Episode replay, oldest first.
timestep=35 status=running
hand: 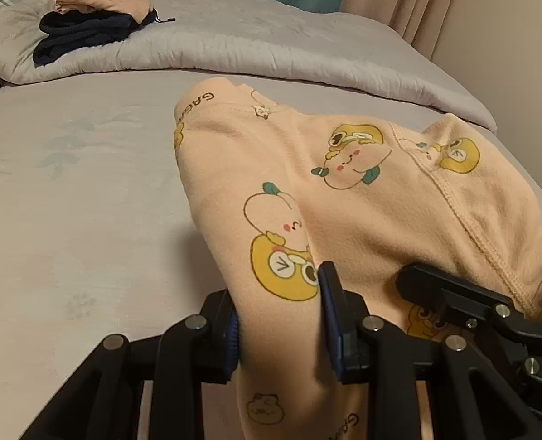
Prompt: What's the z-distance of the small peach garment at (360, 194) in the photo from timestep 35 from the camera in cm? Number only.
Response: 11.9

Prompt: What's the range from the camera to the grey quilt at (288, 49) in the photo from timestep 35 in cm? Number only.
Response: 53.4

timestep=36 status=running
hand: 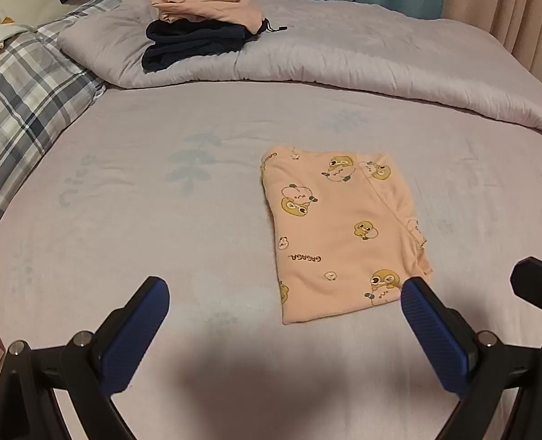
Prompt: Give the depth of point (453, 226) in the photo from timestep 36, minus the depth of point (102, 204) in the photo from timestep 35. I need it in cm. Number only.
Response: 4.8

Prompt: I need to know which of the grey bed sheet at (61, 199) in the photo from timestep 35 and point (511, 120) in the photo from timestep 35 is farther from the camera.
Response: point (511, 120) in the photo from timestep 35

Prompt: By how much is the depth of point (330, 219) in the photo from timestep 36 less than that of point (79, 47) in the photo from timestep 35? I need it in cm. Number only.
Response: 11.0

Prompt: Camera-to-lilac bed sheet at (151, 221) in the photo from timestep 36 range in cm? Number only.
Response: 35.3

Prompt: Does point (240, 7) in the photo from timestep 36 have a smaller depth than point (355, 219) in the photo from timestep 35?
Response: no

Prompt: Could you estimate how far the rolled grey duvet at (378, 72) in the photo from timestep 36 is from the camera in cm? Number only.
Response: 50.6

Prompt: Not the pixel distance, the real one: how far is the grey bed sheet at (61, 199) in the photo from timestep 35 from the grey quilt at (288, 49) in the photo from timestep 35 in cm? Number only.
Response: 53.3

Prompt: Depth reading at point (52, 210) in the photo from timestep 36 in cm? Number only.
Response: 36.4

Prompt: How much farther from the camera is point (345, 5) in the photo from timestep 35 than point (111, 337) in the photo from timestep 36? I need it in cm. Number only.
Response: 96.0

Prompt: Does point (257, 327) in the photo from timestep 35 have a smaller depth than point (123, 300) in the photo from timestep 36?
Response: yes

